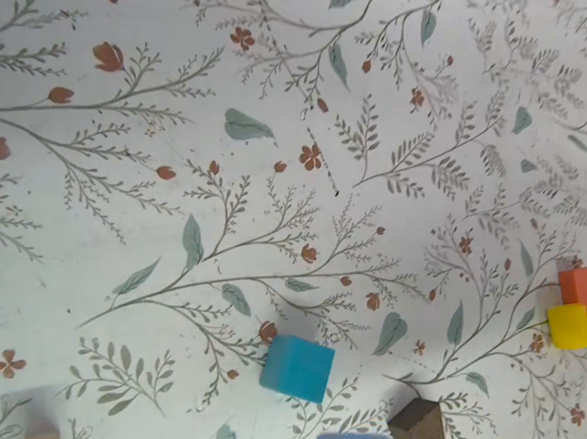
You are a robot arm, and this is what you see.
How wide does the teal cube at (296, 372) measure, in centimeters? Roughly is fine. About 4 cm.
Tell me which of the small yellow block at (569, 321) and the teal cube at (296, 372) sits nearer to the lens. the teal cube
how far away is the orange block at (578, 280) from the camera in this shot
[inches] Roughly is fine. Around 17 in.
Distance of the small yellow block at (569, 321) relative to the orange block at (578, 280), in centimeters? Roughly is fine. About 4 cm, straight-line.
